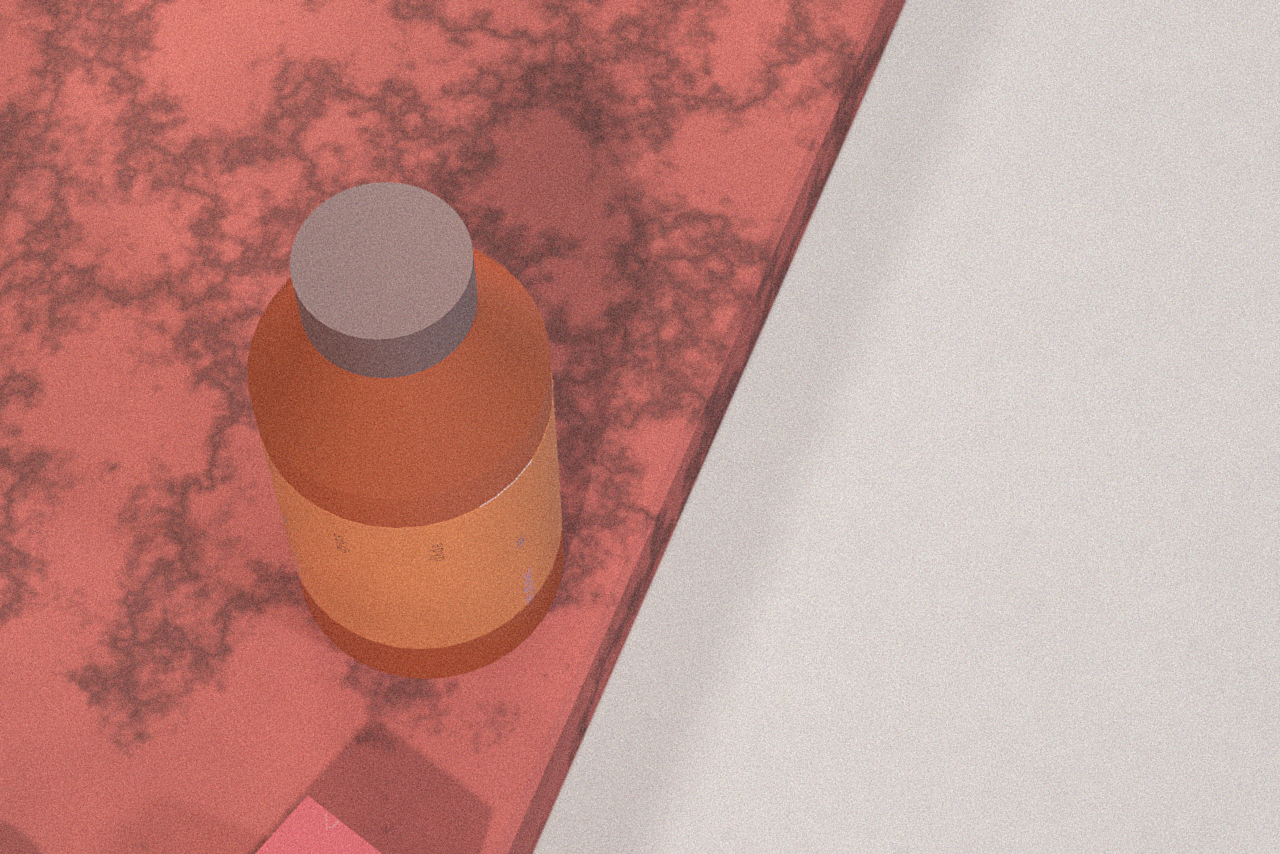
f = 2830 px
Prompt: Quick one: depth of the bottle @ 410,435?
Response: 47.5 cm from the camera.

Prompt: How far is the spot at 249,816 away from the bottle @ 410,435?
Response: Around 10.3 cm, point to point.

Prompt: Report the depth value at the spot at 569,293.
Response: Maybe 59.2 cm.

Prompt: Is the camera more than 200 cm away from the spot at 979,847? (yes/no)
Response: No

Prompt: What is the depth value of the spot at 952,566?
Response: Somewhere near 147.1 cm.

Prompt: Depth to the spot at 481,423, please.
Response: Estimated at 48.0 cm.

